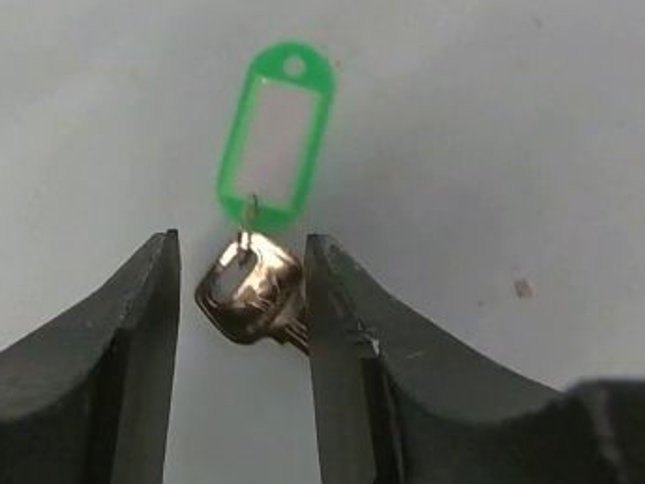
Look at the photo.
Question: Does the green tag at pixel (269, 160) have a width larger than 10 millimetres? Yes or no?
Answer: Yes.

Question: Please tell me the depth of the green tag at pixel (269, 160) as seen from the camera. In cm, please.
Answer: 18.4 centimetres.

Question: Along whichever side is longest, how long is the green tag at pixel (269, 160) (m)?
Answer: 0.051 metres.

